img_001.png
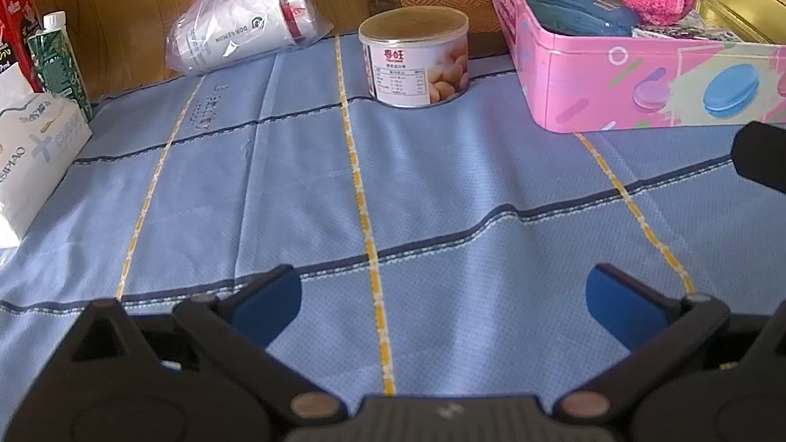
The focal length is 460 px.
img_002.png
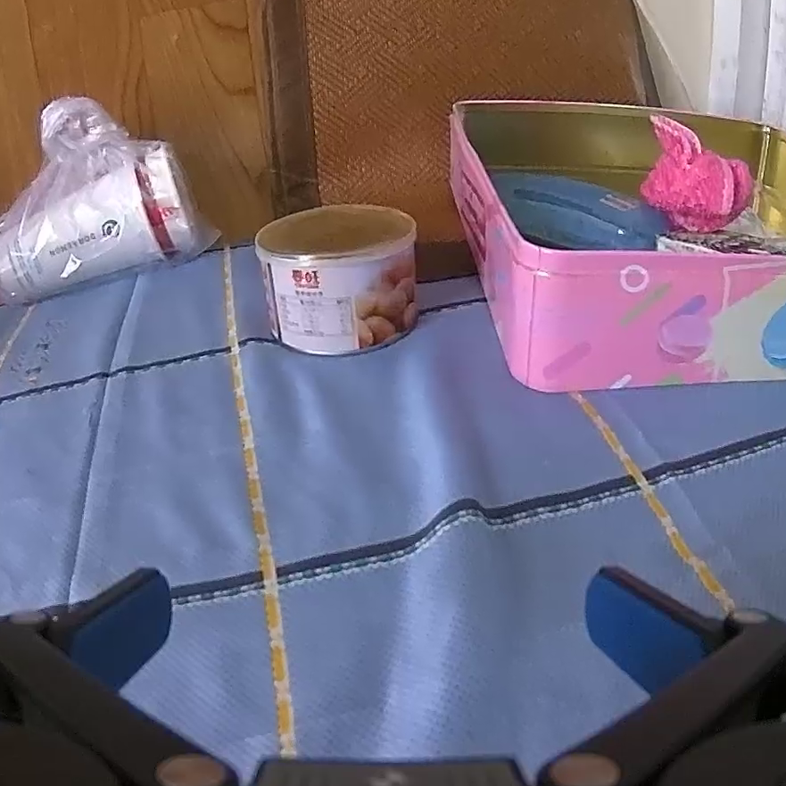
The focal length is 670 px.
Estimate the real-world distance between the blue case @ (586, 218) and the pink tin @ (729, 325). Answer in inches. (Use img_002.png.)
The vector from the blue case @ (586, 218) to the pink tin @ (729, 325) has a length of 4.9 inches.
